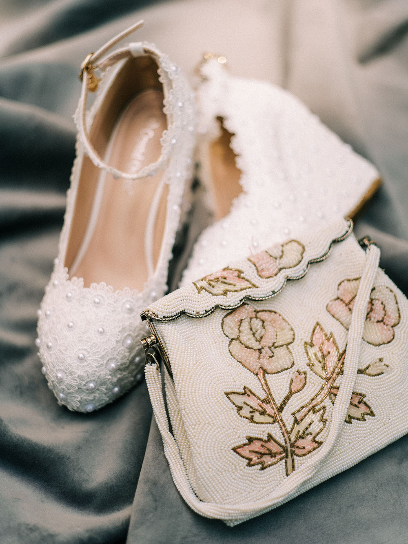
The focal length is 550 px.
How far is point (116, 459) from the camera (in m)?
0.287
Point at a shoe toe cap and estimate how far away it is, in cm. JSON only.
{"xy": [89, 344], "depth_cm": 28.4}
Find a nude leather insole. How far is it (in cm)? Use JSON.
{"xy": [127, 200], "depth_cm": 36.3}
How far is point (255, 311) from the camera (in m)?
0.271
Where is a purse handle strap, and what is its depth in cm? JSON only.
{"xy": [303, 470], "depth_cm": 24.5}
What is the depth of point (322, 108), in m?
0.392
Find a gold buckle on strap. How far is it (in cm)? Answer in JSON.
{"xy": [89, 73], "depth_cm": 32.0}
